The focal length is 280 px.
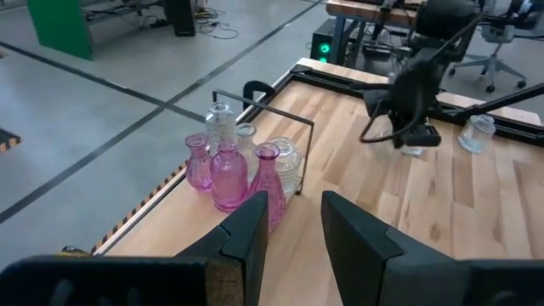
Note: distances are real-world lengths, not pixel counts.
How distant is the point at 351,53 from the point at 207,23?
2.130 metres

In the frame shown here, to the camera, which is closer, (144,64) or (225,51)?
(144,64)

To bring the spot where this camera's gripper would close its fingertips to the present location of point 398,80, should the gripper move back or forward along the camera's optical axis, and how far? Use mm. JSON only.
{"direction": "forward", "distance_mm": 289}

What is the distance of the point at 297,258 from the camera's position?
46.6cm

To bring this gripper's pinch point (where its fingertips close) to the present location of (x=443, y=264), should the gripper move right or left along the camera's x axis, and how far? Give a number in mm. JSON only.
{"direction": "right", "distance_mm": 17}

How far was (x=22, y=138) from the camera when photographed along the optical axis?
6.364 ft

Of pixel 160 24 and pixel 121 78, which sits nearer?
pixel 121 78

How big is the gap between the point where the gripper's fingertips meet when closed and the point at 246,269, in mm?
53

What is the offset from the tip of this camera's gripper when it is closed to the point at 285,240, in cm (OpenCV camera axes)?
(1.0, 13.3, 38.0)

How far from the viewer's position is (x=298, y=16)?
164.53 inches

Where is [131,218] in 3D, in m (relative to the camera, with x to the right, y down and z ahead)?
(-0.252, 0.112, 0.484)

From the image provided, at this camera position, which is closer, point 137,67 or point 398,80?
point 398,80

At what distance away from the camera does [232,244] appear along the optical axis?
6.4 centimetres

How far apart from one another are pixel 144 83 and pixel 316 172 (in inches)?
96.11

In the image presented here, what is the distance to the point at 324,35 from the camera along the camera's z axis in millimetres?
2254

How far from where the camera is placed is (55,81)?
2524mm

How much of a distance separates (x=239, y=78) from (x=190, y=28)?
1244mm

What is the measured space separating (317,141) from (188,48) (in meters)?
2.953

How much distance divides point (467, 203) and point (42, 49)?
13.089ft

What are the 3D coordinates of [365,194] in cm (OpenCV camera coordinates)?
(19.3, 8.0, 57.4)

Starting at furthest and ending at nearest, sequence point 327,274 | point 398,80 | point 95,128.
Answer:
point 95,128
point 327,274
point 398,80

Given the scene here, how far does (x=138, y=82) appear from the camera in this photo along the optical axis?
2562 millimetres

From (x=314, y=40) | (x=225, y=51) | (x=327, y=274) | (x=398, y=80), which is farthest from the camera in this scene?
(x=225, y=51)

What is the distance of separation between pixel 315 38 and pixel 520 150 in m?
1.909

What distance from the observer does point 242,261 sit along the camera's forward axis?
5.7 centimetres

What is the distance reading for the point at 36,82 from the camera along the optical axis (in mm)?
2494

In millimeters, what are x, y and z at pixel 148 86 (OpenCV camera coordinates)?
(-1151, -638, 2518)
